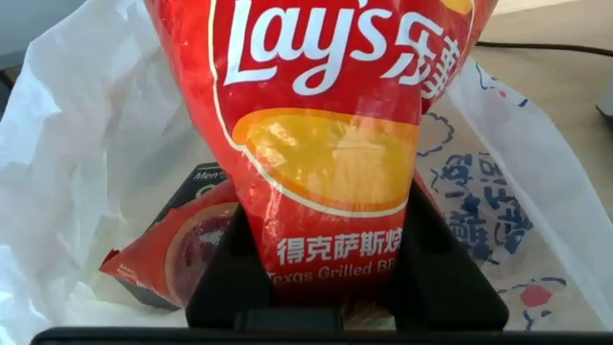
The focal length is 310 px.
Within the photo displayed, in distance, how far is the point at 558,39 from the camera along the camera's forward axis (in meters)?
0.437

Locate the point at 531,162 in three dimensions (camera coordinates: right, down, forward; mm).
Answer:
(122, -8, 170)

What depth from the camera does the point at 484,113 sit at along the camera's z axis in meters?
0.195

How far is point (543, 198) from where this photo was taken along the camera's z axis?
158 millimetres

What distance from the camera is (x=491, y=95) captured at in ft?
0.651

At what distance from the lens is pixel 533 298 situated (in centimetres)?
16.3

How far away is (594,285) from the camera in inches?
5.31

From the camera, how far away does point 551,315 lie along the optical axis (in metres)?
0.154

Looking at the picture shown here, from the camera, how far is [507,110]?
0.190 m

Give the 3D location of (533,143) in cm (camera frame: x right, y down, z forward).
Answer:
(12.7, -1.9, 17.5)

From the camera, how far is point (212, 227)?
104 millimetres

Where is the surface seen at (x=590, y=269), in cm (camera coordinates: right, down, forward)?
(12.3, 4.0, 13.7)

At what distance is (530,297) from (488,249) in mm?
35
